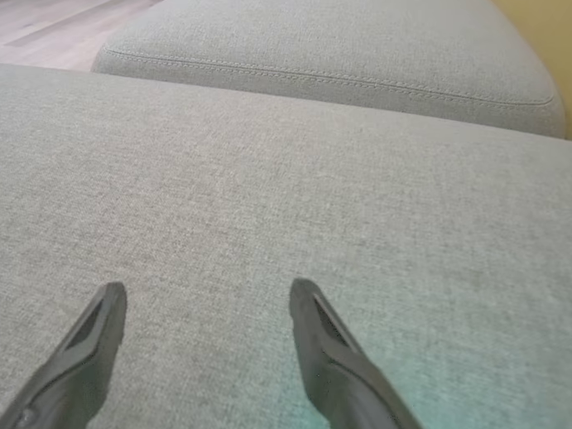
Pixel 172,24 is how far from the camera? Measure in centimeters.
Approximately 51.7 cm.

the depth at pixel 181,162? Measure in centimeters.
Approximately 19.3 cm.

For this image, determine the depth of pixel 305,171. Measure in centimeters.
Approximately 19.8 cm.

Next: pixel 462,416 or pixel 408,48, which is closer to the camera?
Pixel 462,416.

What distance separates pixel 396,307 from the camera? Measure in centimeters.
Approximately 13.4 cm.

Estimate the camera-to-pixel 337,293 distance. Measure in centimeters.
Approximately 13.6 cm.

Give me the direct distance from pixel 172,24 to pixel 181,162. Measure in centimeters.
Approximately 39.8 cm.

